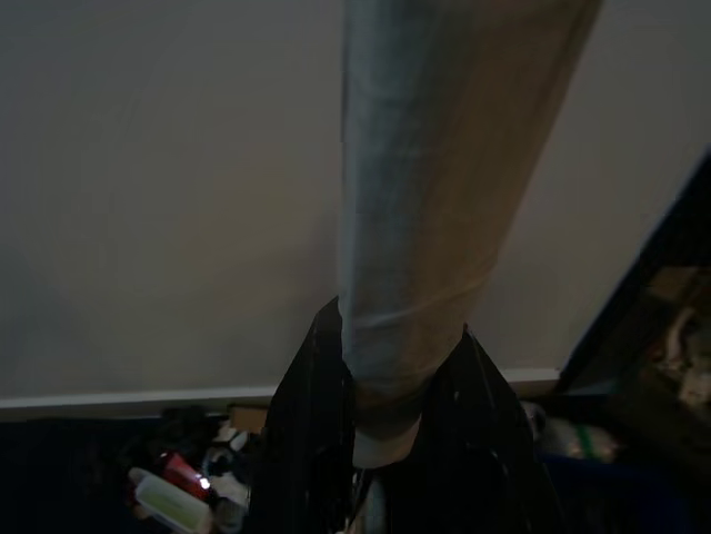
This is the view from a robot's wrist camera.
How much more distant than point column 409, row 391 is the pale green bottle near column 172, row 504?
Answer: Depth-wise, the pale green bottle near column 172, row 504 exceeds point column 409, row 391 by 19 in.
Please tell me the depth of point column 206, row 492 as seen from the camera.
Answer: Point column 206, row 492 has a depth from the camera of 23 in.
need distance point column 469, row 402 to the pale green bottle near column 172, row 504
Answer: Point column 469, row 402 and the pale green bottle near column 172, row 504 are 25 in apart.
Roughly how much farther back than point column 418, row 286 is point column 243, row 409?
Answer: The additional distance from the camera to point column 243, row 409, beyond point column 418, row 286, is 22 in.
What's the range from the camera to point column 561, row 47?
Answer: The camera is separated from point column 561, row 47 by 2 in.
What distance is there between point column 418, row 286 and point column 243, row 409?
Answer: The distance of point column 418, row 286 from point column 243, row 409 is about 24 in.
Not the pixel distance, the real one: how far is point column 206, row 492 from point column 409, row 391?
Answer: The 3D distance between point column 206, row 492 and point column 409, row 391 comes to 24 in.
